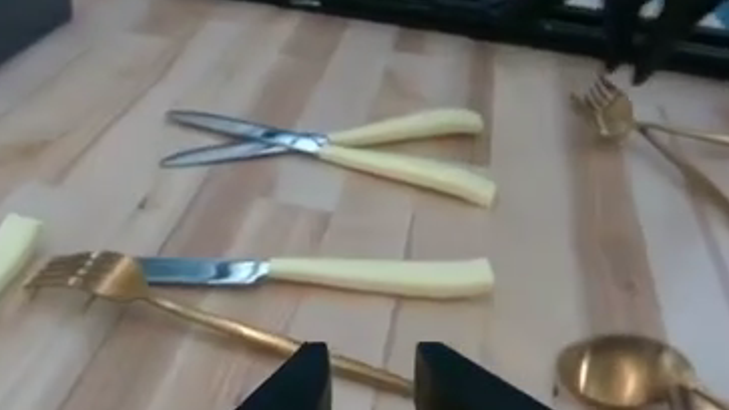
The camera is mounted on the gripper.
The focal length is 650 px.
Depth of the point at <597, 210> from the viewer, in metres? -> I'd estimate 0.404 metres.
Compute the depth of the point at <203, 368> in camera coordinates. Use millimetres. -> Depth: 269 millimetres.
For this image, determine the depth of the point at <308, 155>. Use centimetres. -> The depth is 41.5 centimetres.
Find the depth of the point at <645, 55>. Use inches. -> 16.7 inches, roughly.
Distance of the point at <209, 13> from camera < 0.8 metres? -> Yes.
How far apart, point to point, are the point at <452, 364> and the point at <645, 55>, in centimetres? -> Roughly 38.4 centimetres in a straight line.
